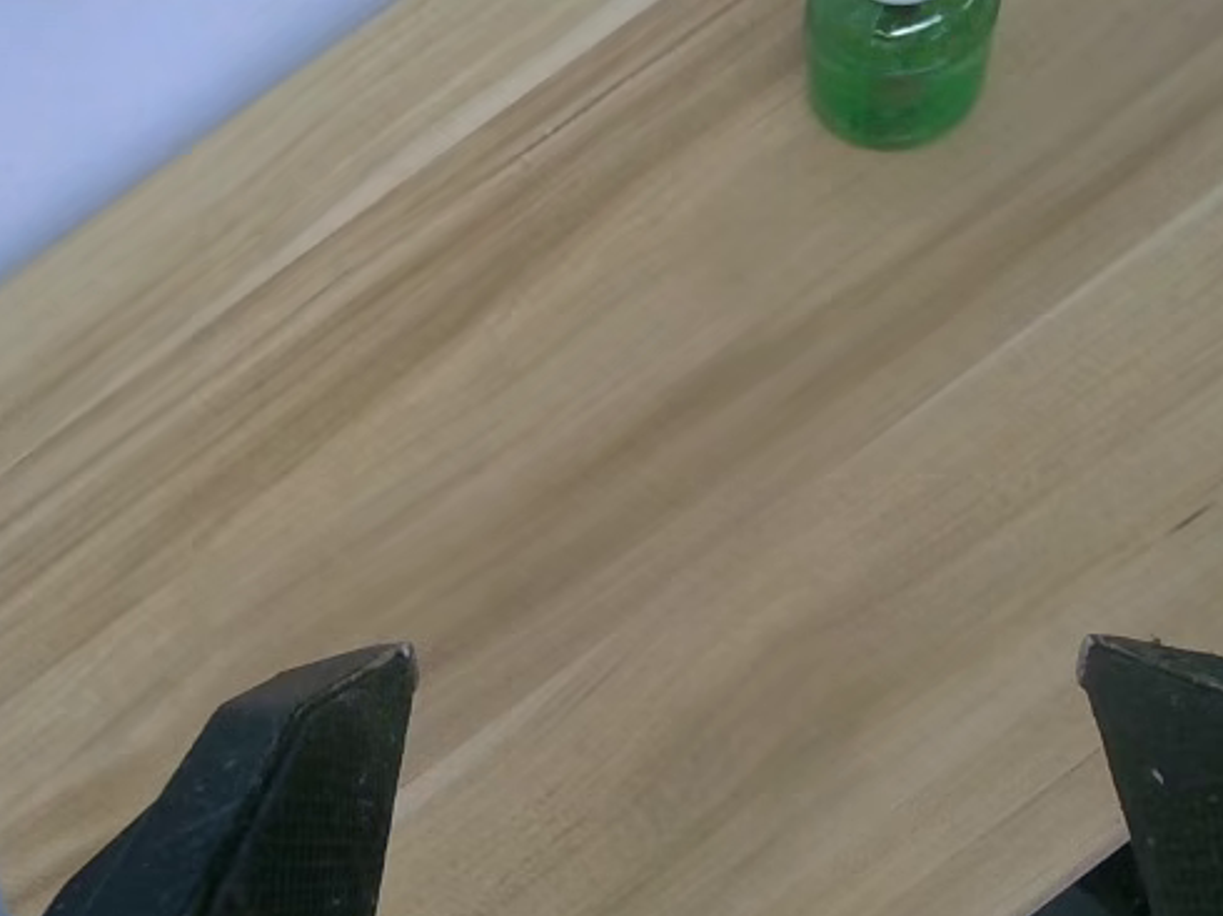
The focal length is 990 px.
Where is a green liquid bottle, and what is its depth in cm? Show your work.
Position in the image: (897, 58)
Endpoints: (809, 72), (984, 72)
Span in the image = 984 - 809 = 175 px
Physical span ~ 4.3 cm
Distance = focal length * physical span / span in the image = 990 * 4.3 / 175 = 24.3 cm
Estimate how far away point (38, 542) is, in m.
0.275
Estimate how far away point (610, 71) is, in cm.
27.8
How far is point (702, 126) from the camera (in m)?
0.267
